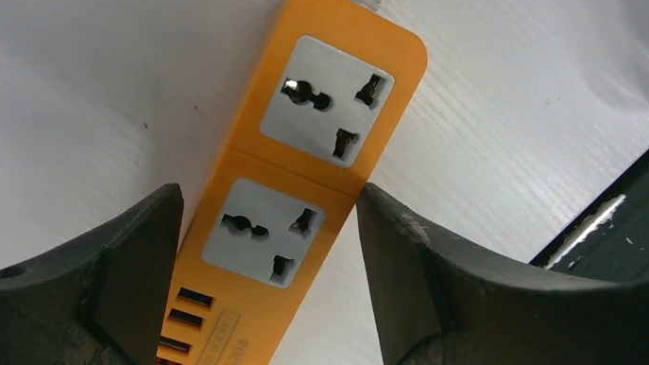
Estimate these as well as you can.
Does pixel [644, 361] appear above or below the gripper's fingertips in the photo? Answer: Below.
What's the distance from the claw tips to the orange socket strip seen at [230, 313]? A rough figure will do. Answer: 5 cm.
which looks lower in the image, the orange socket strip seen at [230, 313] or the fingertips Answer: The orange socket strip seen at [230, 313].
